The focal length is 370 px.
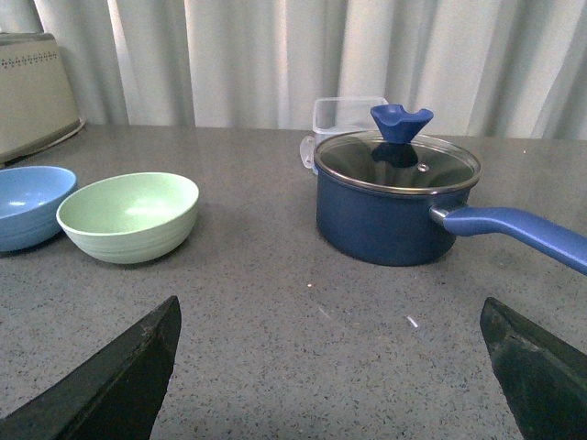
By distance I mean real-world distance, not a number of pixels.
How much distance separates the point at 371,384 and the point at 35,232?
0.355 metres

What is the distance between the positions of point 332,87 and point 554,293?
1.833ft

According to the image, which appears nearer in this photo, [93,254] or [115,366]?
[115,366]

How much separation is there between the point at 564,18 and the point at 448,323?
641 millimetres

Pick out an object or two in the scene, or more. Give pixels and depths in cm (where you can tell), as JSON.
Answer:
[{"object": "blue bowl", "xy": [29, 206]}, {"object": "navy pot", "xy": [395, 204], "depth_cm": 32.6}, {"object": "clear container", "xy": [348, 113]}, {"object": "green bowl", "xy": [130, 215], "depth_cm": 42.5}]

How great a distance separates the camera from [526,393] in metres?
0.083

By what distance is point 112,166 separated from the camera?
60.3 centimetres

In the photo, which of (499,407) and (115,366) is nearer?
(115,366)

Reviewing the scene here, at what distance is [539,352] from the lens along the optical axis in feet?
0.258

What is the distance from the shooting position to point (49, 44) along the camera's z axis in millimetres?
668

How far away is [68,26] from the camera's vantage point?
0.699 m

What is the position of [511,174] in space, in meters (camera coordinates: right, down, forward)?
(0.348, -0.080, 0.580)

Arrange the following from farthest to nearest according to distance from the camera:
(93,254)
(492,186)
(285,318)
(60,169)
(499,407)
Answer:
(492,186) > (60,169) > (93,254) > (285,318) > (499,407)

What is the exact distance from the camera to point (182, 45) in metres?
0.732

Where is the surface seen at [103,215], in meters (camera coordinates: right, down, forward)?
(-0.211, -0.009, 0.402)

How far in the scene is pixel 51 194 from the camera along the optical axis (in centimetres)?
44.4

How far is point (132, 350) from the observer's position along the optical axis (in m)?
0.076

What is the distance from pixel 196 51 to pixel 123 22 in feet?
0.469
